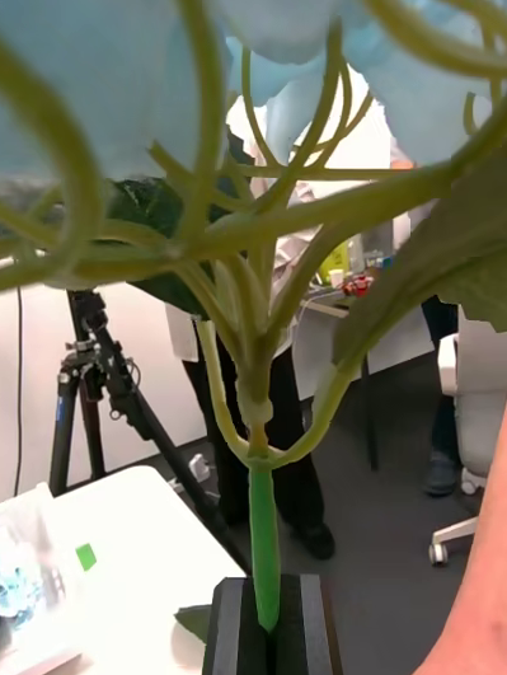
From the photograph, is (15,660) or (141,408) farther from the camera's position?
(141,408)

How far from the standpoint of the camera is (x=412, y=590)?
1.510m

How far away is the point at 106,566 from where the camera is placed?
2.566 feet

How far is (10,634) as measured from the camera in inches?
25.96

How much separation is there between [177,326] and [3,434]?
1074 millimetres

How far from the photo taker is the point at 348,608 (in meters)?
1.493

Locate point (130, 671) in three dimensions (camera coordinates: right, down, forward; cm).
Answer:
(-14.9, 40.4, 59.5)

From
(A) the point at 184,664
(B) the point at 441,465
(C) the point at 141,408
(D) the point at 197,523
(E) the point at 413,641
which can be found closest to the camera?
(A) the point at 184,664

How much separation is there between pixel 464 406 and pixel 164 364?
1426mm

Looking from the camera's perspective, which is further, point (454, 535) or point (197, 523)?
point (454, 535)

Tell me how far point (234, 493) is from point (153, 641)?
127.9 centimetres

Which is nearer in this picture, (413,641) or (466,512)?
(413,641)

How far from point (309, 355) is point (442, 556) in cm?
138.2

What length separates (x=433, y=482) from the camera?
1883 millimetres

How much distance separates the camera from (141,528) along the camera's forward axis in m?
0.859

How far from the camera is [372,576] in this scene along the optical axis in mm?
1590

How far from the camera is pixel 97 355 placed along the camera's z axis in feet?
3.857

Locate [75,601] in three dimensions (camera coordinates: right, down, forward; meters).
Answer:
(-0.226, 0.336, 0.630)

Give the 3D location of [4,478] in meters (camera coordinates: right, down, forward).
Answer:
(-1.100, 0.624, 2.203)

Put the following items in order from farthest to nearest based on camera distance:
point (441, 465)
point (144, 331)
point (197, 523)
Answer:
1. point (144, 331)
2. point (441, 465)
3. point (197, 523)

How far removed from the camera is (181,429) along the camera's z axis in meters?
2.573

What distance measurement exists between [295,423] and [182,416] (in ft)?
3.201

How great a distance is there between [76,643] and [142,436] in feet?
1.917
